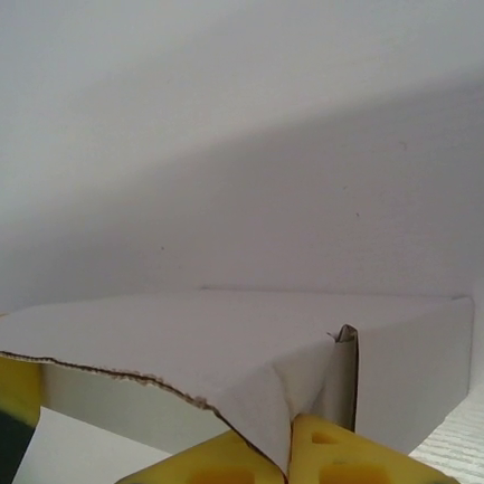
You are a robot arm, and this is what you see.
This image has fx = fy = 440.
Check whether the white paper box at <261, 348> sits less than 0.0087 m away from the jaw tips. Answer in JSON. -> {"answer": false}
